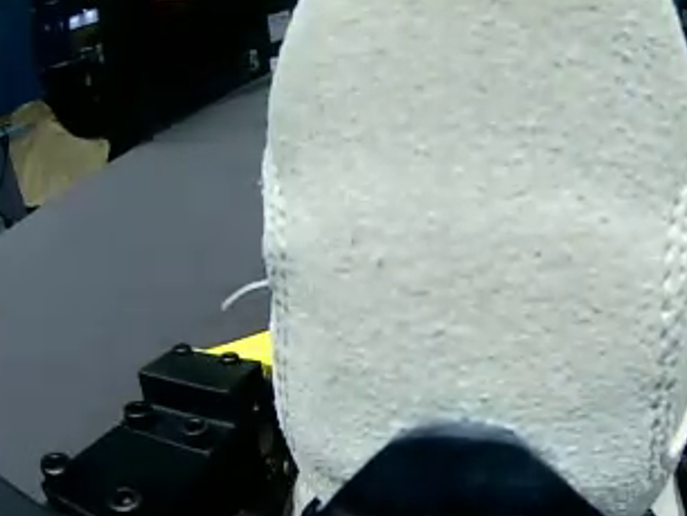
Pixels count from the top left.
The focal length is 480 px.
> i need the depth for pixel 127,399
The depth is 16 cm.
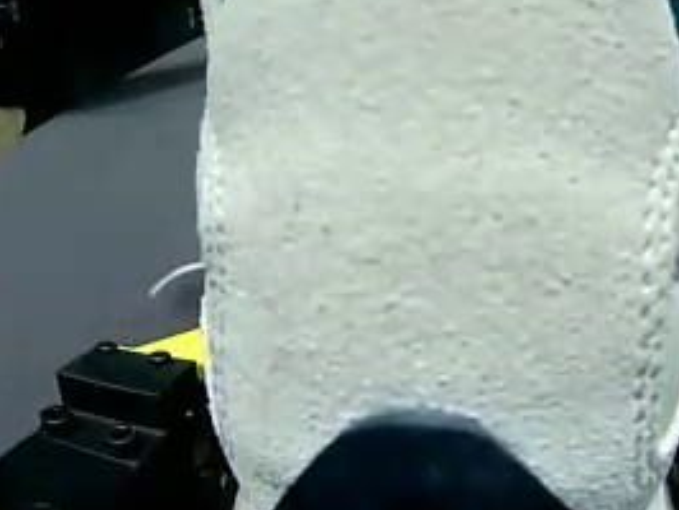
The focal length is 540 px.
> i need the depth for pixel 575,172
The depth is 5 cm.
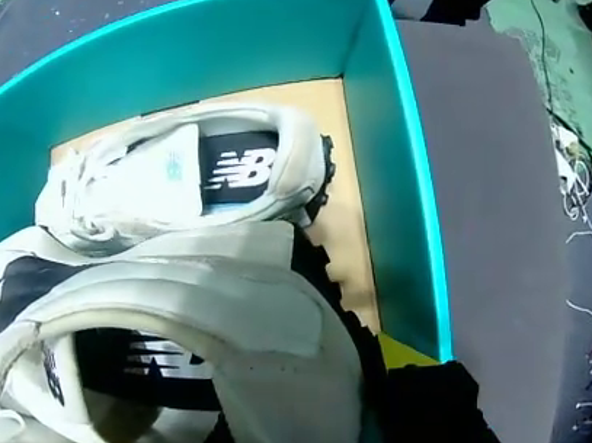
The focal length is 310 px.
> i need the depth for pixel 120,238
The depth is 19 cm.
